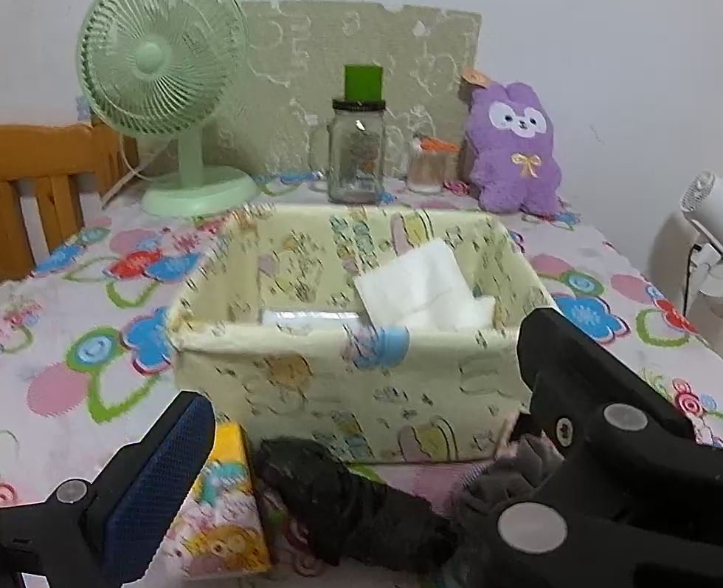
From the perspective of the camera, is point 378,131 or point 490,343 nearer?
point 490,343

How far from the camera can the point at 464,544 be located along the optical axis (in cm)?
20.5

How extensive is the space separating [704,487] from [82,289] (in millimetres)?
485

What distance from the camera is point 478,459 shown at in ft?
0.806

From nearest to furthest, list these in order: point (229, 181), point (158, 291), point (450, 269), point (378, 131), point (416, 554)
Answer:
point (416, 554)
point (450, 269)
point (158, 291)
point (378, 131)
point (229, 181)

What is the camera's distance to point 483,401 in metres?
0.219

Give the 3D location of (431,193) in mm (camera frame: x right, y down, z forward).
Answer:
(104, -151, 666)

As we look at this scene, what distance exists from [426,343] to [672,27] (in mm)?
826

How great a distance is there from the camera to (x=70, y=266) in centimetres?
43.9

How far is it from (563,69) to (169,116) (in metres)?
0.609

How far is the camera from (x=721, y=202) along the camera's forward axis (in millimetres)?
574

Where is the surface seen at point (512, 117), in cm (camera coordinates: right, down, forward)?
(21.6, -25.5, 59.6)

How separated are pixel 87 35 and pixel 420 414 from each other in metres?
0.536

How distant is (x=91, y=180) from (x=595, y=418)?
858 mm

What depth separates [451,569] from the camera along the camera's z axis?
0.636 ft

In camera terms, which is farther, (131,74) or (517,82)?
(517,82)

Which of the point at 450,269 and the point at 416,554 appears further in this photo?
the point at 450,269

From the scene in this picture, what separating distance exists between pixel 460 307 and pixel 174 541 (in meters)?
0.215

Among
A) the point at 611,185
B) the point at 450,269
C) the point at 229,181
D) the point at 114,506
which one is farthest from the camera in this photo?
the point at 611,185

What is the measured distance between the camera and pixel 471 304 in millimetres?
286

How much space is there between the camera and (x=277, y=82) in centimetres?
65.0

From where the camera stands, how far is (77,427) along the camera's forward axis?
0.840 ft

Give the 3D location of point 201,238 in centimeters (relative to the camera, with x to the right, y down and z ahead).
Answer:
(-18.9, -6.3, 50.8)
